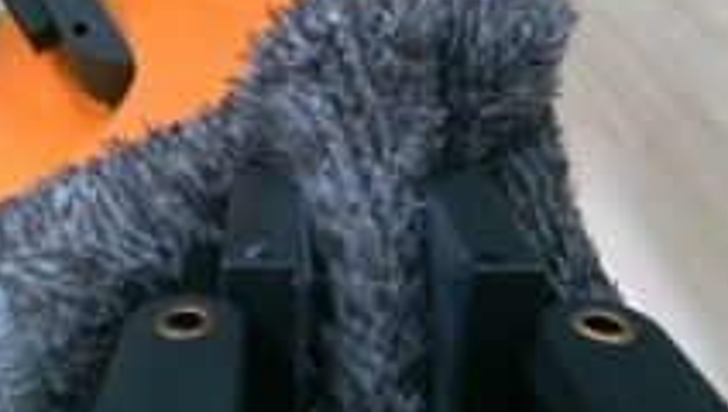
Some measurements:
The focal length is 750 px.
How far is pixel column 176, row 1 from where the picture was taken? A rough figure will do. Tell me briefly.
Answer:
Roughly 13 cm from the viewpoint.
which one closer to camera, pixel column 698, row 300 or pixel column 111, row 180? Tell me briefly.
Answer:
The nearer one is pixel column 111, row 180.
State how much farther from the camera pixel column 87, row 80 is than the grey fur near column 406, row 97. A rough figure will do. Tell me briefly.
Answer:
Depth difference is 6 cm.
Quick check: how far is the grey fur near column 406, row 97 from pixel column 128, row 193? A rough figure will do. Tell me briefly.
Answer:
About 3 cm apart.
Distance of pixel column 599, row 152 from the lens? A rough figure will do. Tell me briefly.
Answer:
Approximately 25 cm.
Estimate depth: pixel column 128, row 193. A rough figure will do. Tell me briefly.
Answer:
I'd say 8 cm.
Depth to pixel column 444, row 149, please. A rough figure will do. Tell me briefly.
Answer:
I'd say 9 cm.
